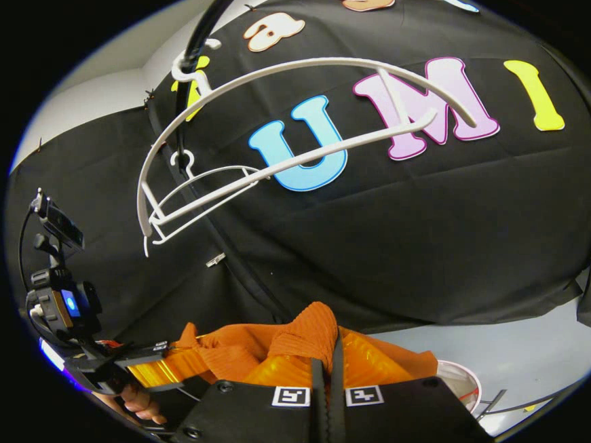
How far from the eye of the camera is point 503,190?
0.406 metres

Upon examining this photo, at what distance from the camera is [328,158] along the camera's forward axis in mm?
623

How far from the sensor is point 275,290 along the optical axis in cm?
101.8

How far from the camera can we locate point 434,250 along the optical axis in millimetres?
614

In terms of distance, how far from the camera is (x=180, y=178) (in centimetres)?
86.4

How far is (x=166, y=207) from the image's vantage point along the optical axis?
35.49 inches

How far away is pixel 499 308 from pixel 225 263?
1.366m

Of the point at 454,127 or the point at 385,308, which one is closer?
the point at 454,127

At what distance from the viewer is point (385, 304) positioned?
829mm

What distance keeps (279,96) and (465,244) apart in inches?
32.71

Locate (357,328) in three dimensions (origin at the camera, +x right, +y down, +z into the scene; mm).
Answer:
(318, 655, 1002)

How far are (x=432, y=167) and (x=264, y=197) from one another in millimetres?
576

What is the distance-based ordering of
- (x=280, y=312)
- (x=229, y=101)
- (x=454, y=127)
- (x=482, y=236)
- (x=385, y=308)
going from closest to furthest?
(x=454, y=127) < (x=482, y=236) < (x=229, y=101) < (x=385, y=308) < (x=280, y=312)

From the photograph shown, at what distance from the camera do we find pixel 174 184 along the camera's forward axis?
0.884 metres

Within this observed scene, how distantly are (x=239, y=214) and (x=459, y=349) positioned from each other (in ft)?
4.280

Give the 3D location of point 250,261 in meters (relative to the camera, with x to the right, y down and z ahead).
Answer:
(-0.210, 0.206, 0.966)

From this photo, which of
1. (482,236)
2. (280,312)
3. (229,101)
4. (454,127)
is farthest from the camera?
(280,312)

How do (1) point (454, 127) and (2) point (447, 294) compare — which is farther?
(2) point (447, 294)

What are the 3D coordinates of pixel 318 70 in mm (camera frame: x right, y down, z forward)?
(48, -533, 512)

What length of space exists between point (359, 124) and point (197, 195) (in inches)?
28.95

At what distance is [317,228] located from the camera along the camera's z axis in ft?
2.500

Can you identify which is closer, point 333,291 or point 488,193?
point 488,193

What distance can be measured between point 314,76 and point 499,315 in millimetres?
1392
